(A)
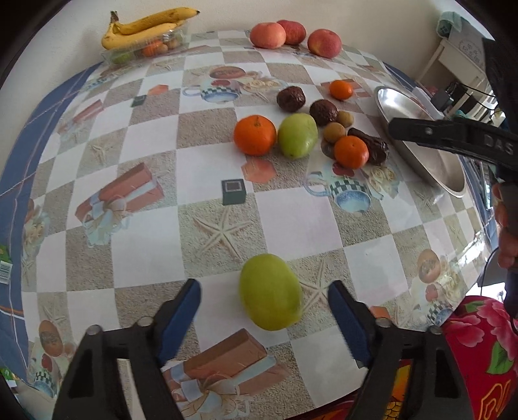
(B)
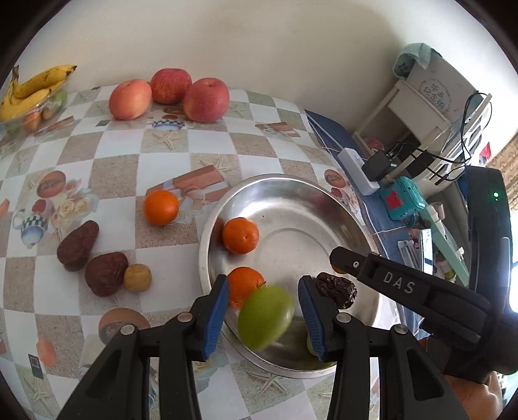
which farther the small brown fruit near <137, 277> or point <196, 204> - Point <196, 204>
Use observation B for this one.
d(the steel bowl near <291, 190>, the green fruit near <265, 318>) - 17.4cm
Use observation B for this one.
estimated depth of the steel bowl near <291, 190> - 25.0cm
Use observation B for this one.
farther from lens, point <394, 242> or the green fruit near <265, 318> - Point <394, 242>
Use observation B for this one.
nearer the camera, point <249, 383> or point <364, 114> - Point <249, 383>
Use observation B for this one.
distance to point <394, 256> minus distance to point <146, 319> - 18.7cm
